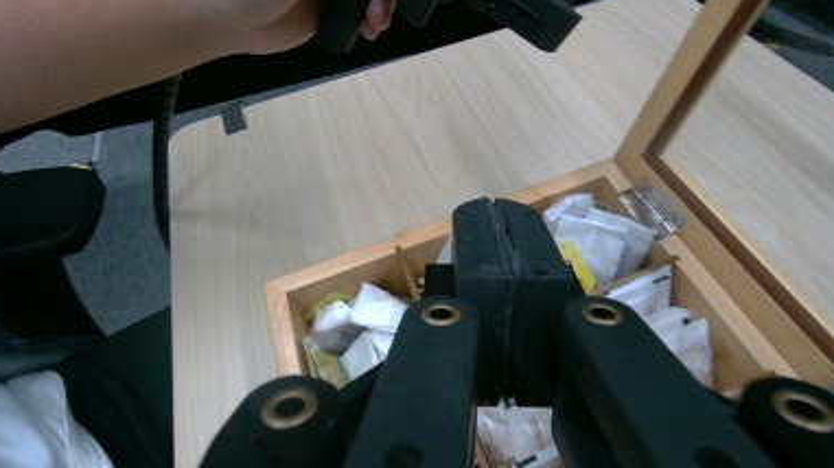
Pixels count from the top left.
The small metal hinge has a depth from the camera of 28.2 centimetres.
The real width of the small metal hinge is roughly 2.0 centimetres.
The real-world length of the small metal hinge comes to approximately 3.6 centimetres.
